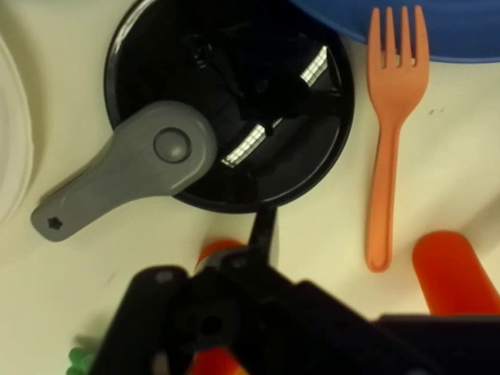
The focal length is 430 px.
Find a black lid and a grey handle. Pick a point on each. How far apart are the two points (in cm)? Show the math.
Black lid: at (220, 49), depth: about 20.0 cm
Grey handle: at (159, 153), depth: about 20.4 cm
Difference in the image plane: about 5.7 cm
Depth difference = 20.4 - 20.0 = 0.4 cm
Straight-line distance = sqrt(difference in the image plane^2 + depth difference^2) = sqrt(5.7^2 + 0.4^2) = 5.7 cm
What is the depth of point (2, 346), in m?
0.270
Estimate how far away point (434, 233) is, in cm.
24.7
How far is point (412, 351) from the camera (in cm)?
7.6
